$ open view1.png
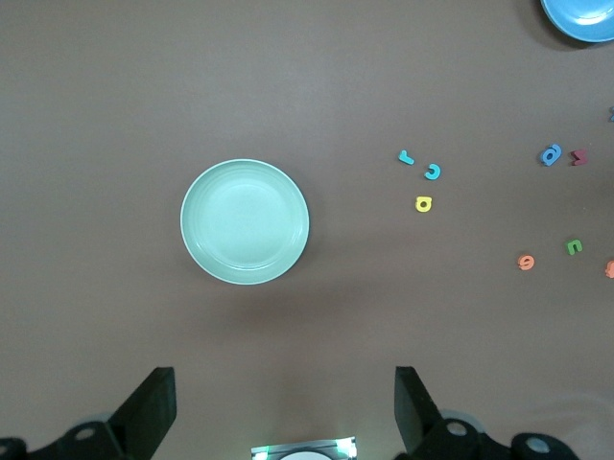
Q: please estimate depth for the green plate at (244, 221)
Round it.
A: Its depth is about 60 cm.
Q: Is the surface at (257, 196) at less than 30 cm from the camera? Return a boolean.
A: false
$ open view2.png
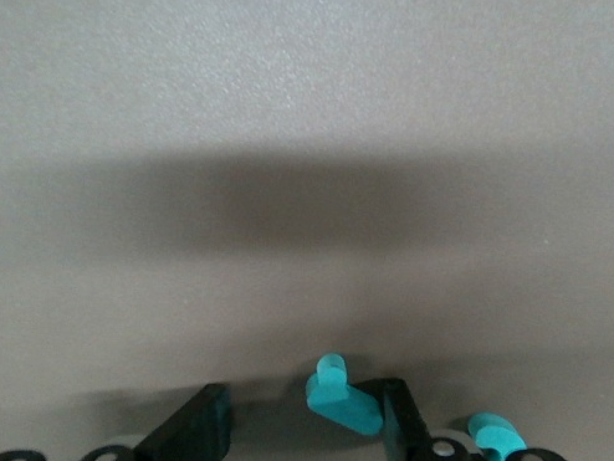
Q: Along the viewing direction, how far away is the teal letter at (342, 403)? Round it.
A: Roughly 14 cm from the viewpoint.
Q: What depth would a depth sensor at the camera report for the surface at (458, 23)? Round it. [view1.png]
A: Around 56 cm.
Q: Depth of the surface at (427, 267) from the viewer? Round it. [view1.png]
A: Somewhere near 64 cm.
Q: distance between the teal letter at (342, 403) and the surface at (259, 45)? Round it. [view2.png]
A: Roughly 11 cm.
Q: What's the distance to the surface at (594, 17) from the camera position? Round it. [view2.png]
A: About 13 cm.
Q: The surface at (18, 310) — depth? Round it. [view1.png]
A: I'd say 61 cm.
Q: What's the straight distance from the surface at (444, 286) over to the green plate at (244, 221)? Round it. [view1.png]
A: About 36 cm apart.
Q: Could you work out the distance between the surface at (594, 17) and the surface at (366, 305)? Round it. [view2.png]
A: I get 11 cm.
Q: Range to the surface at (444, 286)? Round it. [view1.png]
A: Looks like 64 cm.
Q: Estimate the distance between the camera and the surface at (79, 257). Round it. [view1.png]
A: Its depth is about 60 cm.
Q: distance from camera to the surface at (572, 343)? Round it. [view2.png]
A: Estimated at 15 cm.
